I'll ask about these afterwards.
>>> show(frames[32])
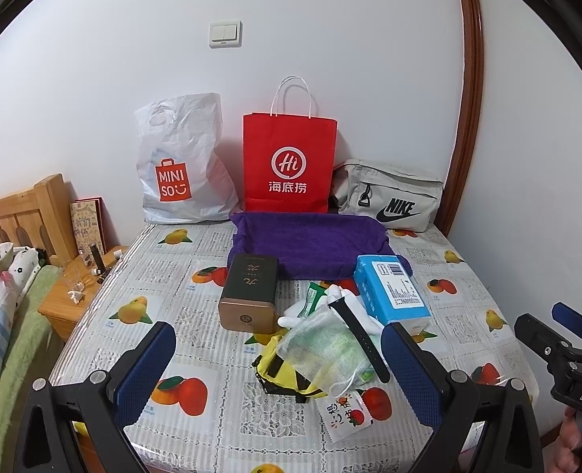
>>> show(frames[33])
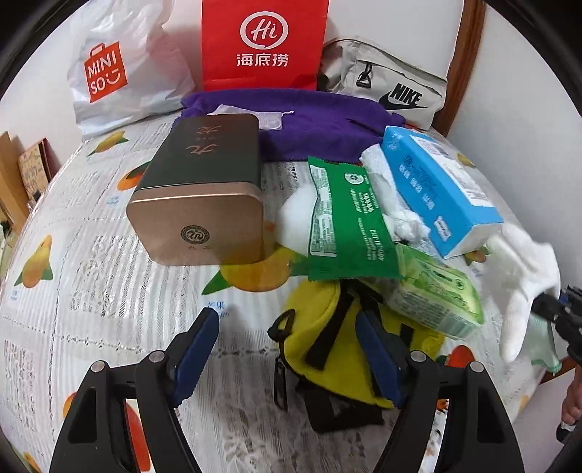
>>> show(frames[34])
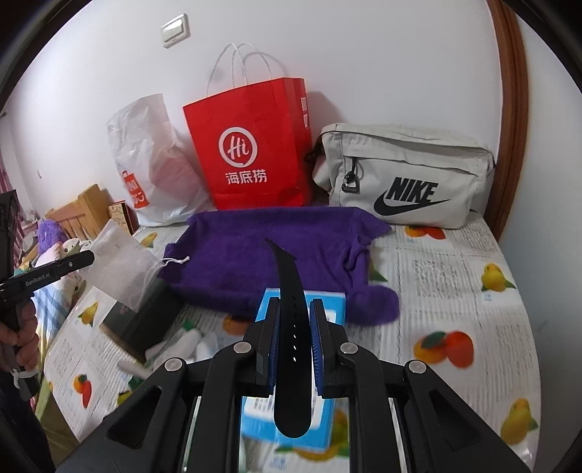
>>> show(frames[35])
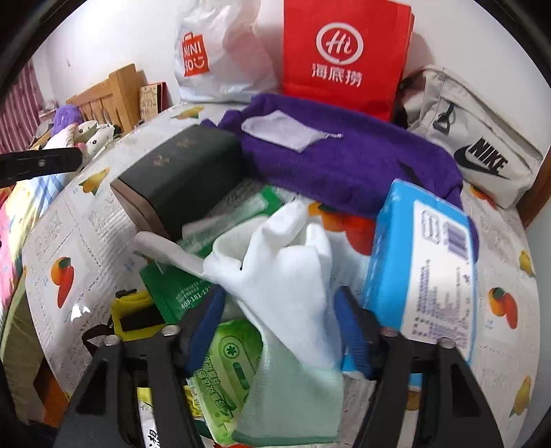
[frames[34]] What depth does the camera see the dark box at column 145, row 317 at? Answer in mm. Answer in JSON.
{"answer_mm": 241}

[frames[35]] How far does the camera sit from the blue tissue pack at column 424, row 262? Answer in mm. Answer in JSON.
{"answer_mm": 114}

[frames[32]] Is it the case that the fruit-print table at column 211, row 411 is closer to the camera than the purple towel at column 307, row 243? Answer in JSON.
{"answer": true}

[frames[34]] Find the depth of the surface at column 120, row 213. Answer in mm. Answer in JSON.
{"answer_mm": 735}

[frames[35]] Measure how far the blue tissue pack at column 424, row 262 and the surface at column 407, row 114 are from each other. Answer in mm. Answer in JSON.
{"answer_mm": 349}

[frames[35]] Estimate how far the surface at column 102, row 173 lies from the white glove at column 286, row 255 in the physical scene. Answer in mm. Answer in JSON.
{"answer_mm": 363}

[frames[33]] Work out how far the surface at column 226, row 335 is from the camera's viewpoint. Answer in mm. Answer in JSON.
{"answer_mm": 123}

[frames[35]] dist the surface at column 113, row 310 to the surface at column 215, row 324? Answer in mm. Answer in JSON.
{"answer_mm": 104}

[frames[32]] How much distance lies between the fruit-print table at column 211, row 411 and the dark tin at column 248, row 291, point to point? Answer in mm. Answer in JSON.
{"answer_mm": 177}

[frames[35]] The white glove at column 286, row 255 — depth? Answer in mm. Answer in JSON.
{"answer_mm": 108}

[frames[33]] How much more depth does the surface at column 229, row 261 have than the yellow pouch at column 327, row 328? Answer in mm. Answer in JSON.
{"answer_mm": 35}

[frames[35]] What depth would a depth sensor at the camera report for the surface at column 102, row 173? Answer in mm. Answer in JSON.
{"answer_mm": 258}

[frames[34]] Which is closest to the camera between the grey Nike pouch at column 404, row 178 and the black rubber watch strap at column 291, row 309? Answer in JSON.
{"answer": "black rubber watch strap"}

